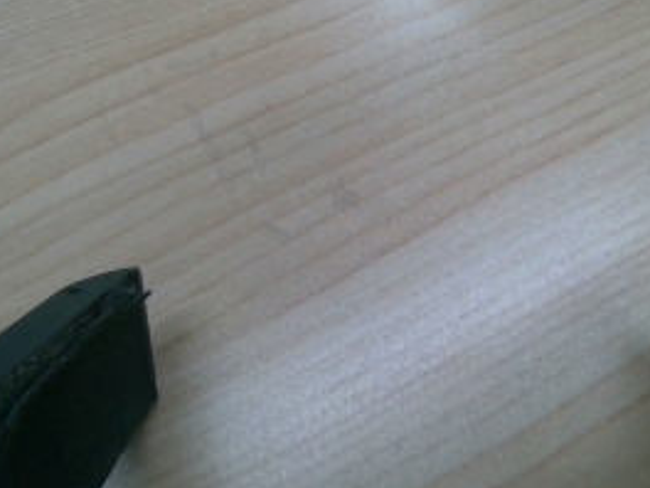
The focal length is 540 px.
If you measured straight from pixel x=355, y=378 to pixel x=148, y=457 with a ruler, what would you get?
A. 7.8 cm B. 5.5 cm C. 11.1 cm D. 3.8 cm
D

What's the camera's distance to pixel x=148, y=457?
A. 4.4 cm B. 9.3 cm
B

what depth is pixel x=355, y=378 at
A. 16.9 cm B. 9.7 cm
B

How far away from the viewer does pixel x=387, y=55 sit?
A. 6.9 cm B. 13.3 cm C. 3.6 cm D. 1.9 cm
B

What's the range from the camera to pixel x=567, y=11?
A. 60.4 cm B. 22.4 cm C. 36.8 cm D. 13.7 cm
D

